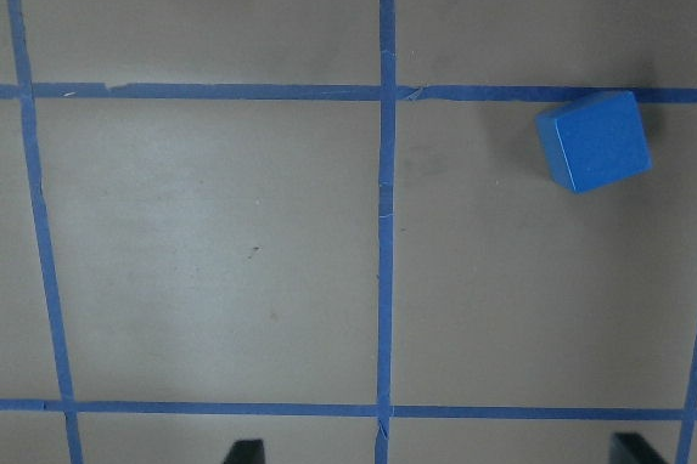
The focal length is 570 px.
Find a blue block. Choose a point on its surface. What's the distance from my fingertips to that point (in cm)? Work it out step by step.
Where the fingertips would meet: pixel (433, 448), depth ≈ 16.0 cm
Blue block: pixel (592, 139), depth ≈ 33.7 cm
Forward = object depth - fingertip depth = 33.7 - 16.0 = 17.7 cm
Right of the fingertips ≈ 10.8 cm
Down from the fingertips ≈ -12.1 cm
Distance = √(forward² + right² + down²) = √(17.7² + 10.8² + (-12.1)²) = 24.0 cm
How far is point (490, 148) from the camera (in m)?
0.39
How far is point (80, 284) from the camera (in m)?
0.42
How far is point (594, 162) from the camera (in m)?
0.34
